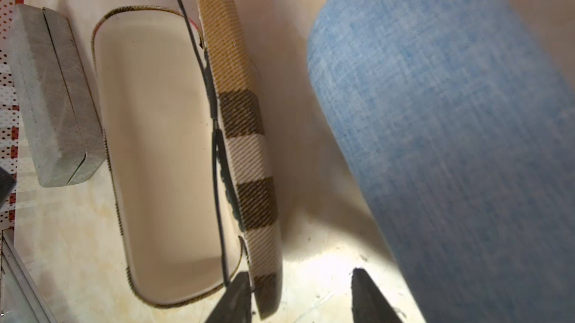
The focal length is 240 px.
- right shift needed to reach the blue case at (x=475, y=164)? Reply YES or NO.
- YES.
